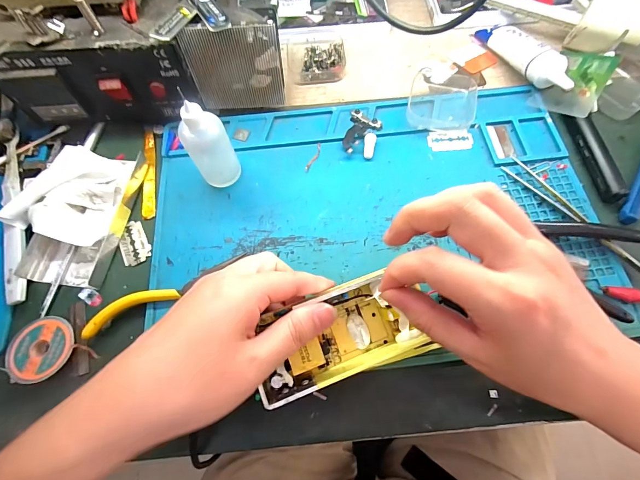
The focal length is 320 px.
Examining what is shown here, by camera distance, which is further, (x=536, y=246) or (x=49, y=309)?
(x=49, y=309)

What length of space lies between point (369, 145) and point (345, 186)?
0.047 meters

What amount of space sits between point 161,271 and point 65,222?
0.094 m

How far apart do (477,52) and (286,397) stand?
0.400 meters

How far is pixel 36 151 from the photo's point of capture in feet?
1.033

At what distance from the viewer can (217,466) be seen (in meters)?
0.386

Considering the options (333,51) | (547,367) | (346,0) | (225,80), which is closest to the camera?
(547,367)

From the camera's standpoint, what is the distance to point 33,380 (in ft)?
0.749

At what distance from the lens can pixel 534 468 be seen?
405 mm

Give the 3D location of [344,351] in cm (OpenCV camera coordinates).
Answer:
(1.7, 8.0, 23.2)

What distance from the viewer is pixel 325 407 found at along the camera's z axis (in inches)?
8.99

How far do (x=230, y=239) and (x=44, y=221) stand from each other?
0.496 ft

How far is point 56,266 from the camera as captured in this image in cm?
27.4

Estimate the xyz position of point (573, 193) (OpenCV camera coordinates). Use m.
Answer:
(0.225, -0.041, 0.285)

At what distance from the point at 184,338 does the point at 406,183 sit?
0.222 metres

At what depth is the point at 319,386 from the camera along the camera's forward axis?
0.678 ft

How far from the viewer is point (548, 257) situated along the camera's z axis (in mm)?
159

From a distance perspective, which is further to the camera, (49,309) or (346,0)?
(346,0)

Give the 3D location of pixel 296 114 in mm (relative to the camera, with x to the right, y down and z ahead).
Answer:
(-24, -128, 329)

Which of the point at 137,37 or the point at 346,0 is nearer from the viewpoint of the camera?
the point at 137,37

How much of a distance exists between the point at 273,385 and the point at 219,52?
27.3cm

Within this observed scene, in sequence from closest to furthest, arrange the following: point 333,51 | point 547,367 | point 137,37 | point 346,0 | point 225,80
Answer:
point 547,367 → point 137,37 → point 225,80 → point 333,51 → point 346,0

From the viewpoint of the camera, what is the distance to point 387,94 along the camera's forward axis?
33.9 centimetres
